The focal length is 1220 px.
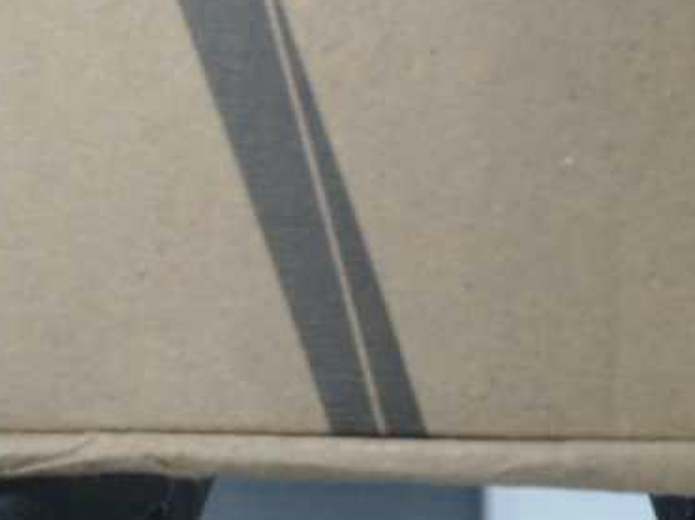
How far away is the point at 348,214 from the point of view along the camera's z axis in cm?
9.6

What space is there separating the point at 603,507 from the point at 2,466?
23.7 centimetres

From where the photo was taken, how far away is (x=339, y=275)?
0.098m

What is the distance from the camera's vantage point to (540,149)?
3.63 inches

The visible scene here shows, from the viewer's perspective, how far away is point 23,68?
9.5cm

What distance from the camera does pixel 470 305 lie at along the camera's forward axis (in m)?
0.097

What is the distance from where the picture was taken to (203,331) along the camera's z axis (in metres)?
0.101

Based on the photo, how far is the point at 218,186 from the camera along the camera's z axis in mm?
97

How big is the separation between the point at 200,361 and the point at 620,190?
0.037 m

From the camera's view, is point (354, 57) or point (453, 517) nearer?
point (354, 57)

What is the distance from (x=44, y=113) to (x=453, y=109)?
0.031m

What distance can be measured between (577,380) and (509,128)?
0.022 m

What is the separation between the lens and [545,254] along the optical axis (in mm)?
95

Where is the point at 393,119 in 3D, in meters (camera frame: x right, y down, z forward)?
(0.003, -0.011, 0.093)

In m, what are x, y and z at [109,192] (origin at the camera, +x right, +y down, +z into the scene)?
(-0.019, -0.005, 0.098)

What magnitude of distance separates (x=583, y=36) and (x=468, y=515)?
24.2cm

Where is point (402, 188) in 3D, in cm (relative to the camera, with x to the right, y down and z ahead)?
(0.4, -0.5, 9.5)

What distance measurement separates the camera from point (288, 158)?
0.095 m

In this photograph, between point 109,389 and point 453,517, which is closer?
point 109,389
